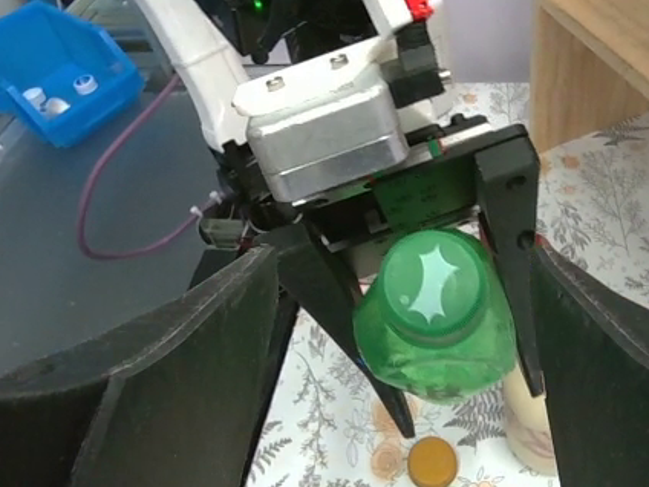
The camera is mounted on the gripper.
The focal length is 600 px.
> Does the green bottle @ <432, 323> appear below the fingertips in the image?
Yes
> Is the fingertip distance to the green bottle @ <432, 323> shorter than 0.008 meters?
No
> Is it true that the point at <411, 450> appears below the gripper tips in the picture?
Yes
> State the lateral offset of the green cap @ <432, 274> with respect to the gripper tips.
Right: 0.008 meters
